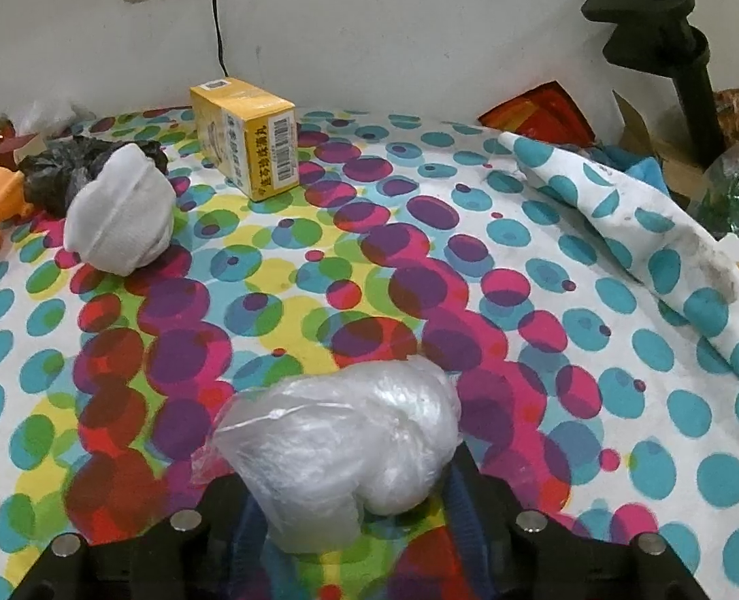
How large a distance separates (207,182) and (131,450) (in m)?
0.168

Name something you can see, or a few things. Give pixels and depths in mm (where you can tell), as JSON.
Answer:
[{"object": "white sock ball", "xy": [120, 218], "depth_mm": 149}, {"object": "black bag", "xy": [59, 171], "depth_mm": 192}, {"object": "cloth", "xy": [25, 472], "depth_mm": 106}, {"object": "crumpled clear plastic bag", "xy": [345, 438]}, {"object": "yellow box", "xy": [245, 137], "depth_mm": 190}, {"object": "black clamp stand", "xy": [658, 35], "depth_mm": 178}]

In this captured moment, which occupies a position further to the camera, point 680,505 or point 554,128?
point 554,128

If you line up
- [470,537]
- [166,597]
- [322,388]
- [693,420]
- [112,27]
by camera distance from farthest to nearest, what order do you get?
[112,27] > [693,420] > [322,388] > [470,537] > [166,597]

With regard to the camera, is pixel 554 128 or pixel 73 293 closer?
pixel 73 293

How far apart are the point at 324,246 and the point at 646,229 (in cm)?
15.7

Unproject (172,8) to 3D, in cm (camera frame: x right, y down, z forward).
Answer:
(-15.9, -24.6, 25.6)

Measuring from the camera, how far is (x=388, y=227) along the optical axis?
8.10 inches

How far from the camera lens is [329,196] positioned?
0.224 meters

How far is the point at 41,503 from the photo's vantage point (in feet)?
0.327

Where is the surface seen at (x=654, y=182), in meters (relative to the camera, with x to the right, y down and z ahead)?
(0.199, -0.085, 0.235)

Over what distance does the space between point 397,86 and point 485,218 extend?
0.155 metres

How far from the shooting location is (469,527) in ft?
0.258

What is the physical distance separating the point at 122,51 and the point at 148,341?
30.8 cm

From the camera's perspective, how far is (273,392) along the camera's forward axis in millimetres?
104

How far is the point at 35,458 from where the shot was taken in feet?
0.363

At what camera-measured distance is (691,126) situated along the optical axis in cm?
25.3

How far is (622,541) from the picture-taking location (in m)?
0.103
